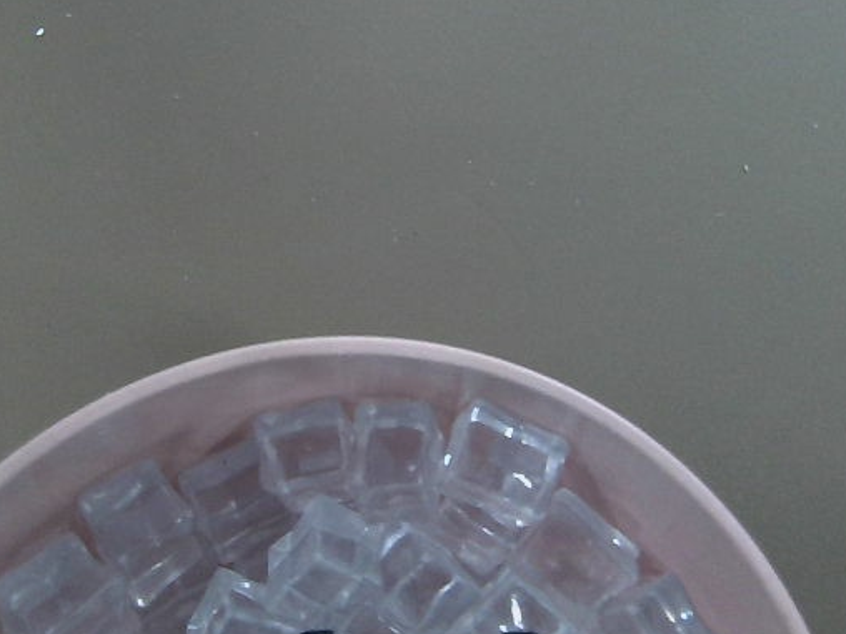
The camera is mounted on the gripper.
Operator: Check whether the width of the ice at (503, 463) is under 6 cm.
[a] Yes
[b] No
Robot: a
